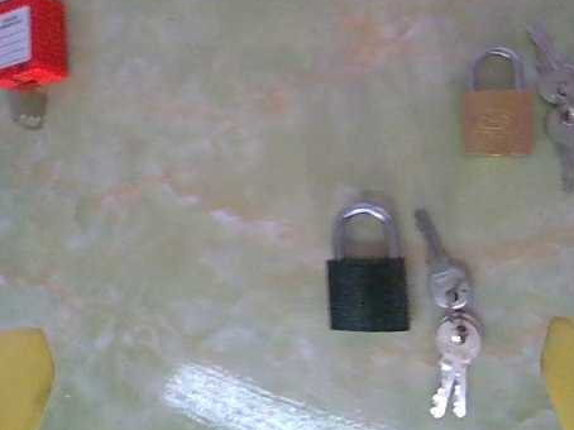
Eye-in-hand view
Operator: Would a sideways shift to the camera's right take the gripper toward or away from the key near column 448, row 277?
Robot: Toward
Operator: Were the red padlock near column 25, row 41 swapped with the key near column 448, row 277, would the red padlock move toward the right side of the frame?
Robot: Yes
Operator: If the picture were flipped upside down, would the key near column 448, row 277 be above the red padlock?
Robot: Yes
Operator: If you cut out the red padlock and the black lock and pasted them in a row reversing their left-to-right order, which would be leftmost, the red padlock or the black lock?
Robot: The black lock
